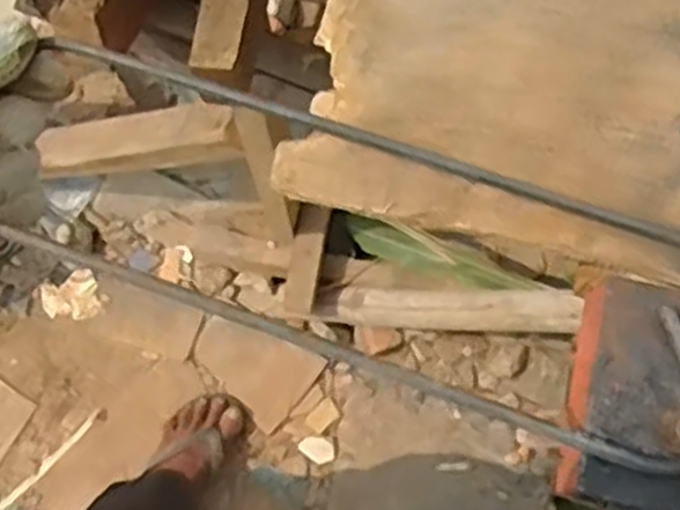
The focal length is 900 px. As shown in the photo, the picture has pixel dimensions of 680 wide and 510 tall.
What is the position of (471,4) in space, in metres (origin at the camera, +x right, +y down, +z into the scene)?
(0.062, -0.118, 0.413)

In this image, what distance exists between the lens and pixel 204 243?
139.3cm

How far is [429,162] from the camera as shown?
0.393 metres

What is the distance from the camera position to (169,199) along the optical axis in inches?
56.45

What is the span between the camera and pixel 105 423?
1407 millimetres

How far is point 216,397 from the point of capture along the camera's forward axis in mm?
1369

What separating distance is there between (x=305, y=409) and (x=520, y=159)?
1.018 metres

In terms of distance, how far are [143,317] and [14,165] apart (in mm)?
1041

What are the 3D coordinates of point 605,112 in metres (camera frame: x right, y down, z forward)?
(0.120, -0.065, 0.399)

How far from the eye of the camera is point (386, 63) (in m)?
0.408

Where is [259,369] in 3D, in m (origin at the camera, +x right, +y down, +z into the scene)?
(-0.119, 0.168, 1.380)

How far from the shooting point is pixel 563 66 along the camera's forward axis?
1.328 feet

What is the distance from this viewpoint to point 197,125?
3.501 ft

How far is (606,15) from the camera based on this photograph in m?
0.407
